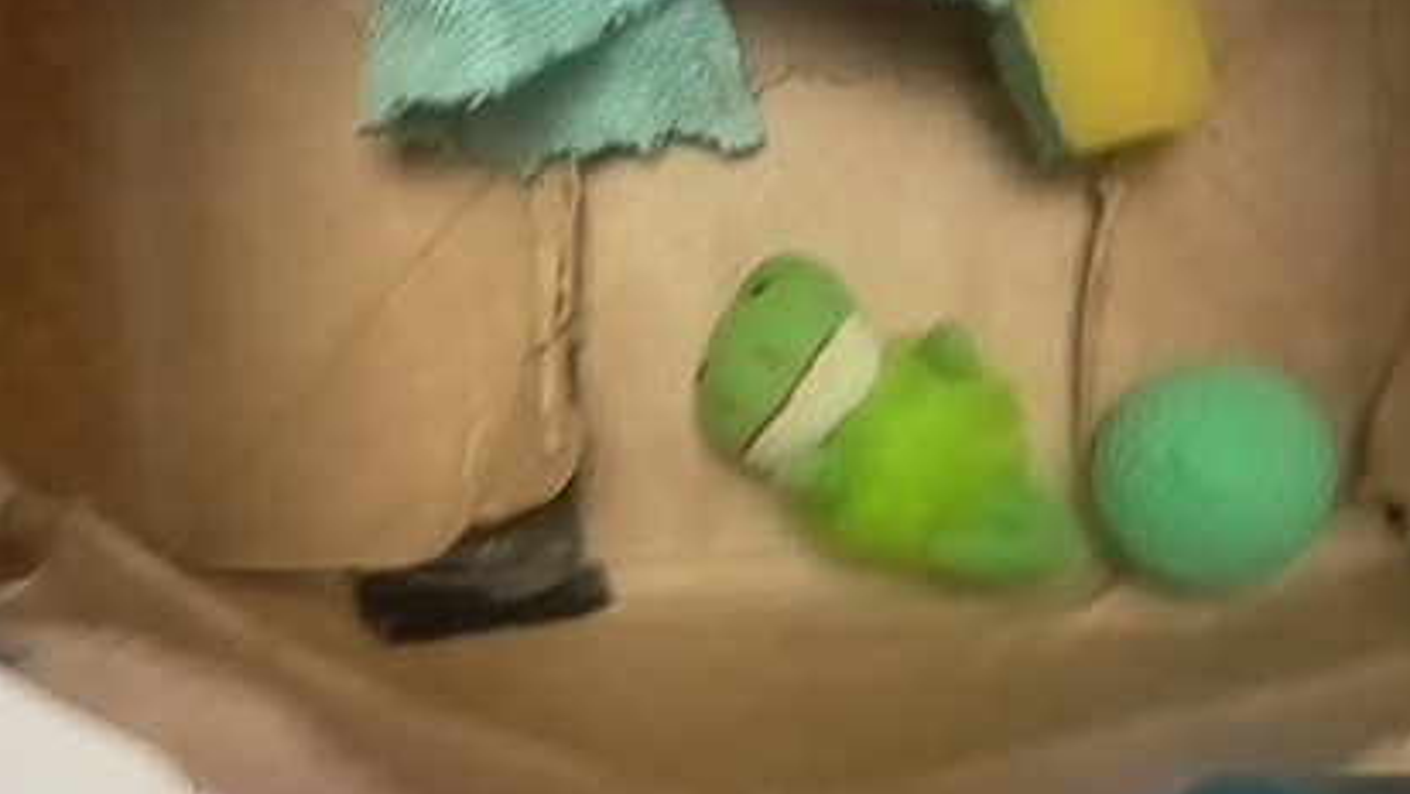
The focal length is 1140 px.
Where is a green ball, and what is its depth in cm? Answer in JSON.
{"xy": [1216, 480], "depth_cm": 20.3}
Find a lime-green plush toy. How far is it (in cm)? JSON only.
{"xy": [894, 422], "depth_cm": 21.1}
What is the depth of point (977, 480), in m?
0.215
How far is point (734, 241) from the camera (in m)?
0.241
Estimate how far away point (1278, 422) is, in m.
0.204
